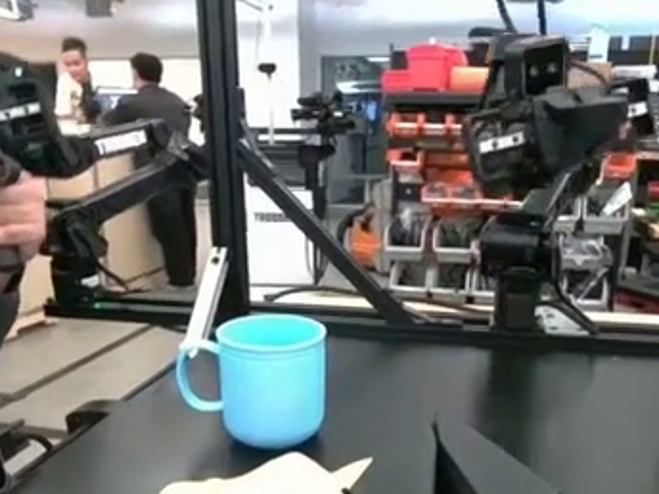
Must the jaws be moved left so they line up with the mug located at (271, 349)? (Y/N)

Y

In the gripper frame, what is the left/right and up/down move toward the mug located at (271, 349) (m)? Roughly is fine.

Move the gripper 0.09 m to the left and 0.12 m down.

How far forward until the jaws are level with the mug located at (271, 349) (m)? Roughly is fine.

Looks like 0.34 m.

